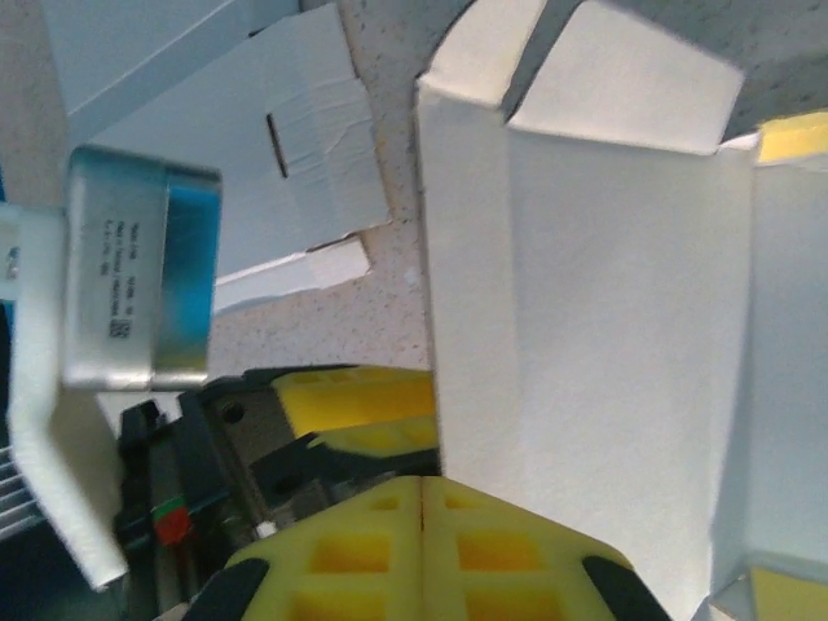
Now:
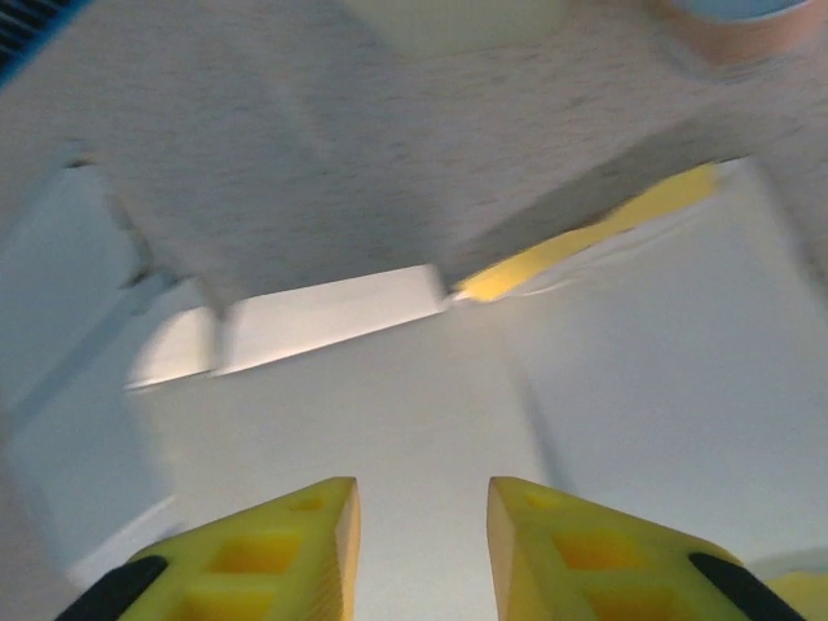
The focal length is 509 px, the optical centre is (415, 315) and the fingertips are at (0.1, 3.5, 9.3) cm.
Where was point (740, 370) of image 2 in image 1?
out of view
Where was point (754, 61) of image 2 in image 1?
out of view
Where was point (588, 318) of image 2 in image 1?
out of view
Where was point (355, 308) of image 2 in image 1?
[665, 98]
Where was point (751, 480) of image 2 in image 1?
out of view
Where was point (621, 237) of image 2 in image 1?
out of view
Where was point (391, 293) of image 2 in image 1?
[701, 95]
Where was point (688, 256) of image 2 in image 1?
out of view
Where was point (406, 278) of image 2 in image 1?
[723, 83]
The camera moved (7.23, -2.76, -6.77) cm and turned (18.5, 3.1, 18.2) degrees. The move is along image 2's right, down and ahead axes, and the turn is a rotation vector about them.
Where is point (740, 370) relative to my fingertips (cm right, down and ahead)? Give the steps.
In image 1: out of view, so can't triangulate
Depth by eye ≈ 24.8 cm
Right of the camera ≈ 16.0 cm
Down from the camera ≈ 2.7 cm
From the fingertips = (right, down, depth) - fingertips = (16.0, 2.7, 24.8) - (0.1, 3.5, 9.3) = (15.9, -0.8, 15.5) cm
Would the fingertips close on that exact spot? no
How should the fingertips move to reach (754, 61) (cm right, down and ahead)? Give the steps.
In image 1: out of view, so can't triangulate
Depth by eye ≈ 22.5 cm
Right of the camera ≈ 15.2 cm
Down from the camera ≈ -11.4 cm
From the fingertips = (right, down, depth) - fingertips = (15.2, -11.4, 22.5) - (0.1, 3.5, 9.3) = (15.1, -14.9, 13.2) cm
Would the fingertips close on that exact spot? no
